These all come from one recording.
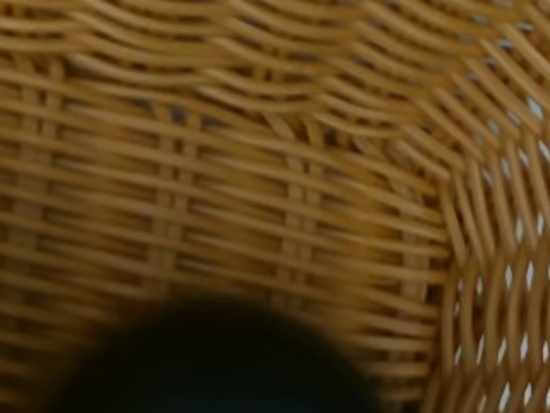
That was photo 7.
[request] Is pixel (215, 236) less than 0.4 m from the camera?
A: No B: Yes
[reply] B
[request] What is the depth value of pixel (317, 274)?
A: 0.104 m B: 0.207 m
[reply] B
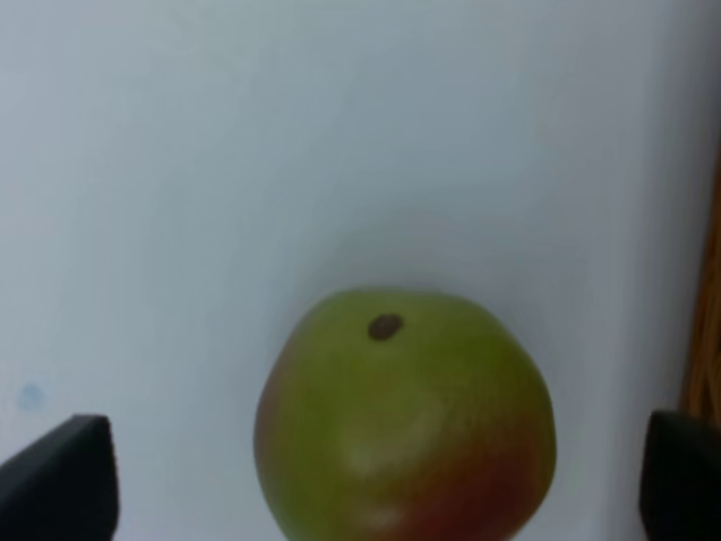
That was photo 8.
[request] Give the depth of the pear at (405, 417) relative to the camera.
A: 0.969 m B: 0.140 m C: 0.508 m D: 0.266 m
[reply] B
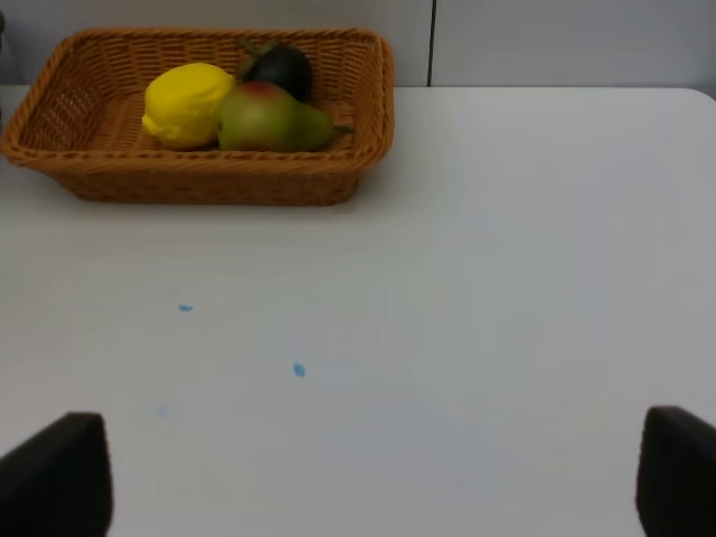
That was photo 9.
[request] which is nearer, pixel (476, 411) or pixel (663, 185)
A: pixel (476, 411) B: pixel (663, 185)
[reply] A
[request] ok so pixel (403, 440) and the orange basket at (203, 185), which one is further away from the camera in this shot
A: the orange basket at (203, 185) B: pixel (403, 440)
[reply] A
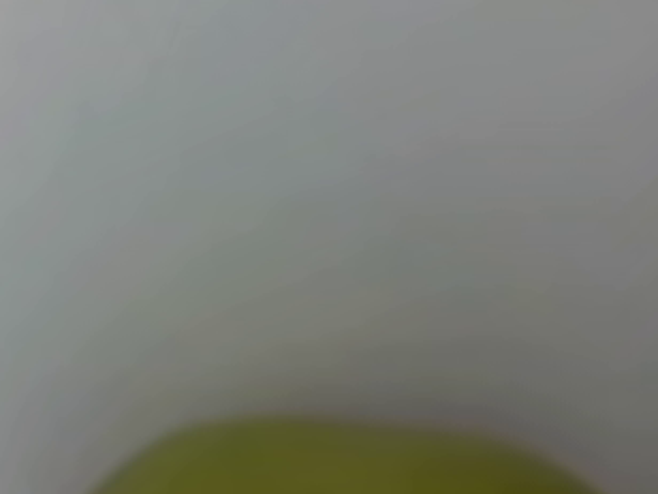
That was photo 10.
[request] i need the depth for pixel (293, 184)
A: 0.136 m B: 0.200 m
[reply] A
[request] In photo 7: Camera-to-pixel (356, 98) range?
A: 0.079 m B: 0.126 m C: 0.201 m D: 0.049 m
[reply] C
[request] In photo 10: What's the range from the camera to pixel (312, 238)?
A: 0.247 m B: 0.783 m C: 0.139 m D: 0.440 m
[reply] C
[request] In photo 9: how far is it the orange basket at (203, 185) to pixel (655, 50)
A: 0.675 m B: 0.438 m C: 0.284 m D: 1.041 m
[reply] B
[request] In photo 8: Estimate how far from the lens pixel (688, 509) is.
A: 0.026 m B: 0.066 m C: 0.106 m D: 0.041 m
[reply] C
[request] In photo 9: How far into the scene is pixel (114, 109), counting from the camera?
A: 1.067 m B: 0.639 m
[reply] B
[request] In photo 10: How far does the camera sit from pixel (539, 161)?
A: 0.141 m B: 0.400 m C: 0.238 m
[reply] A
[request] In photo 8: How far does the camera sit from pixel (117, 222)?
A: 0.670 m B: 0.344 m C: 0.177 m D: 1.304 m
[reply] C
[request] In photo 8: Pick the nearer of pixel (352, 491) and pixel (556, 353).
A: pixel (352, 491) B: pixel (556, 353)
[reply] A
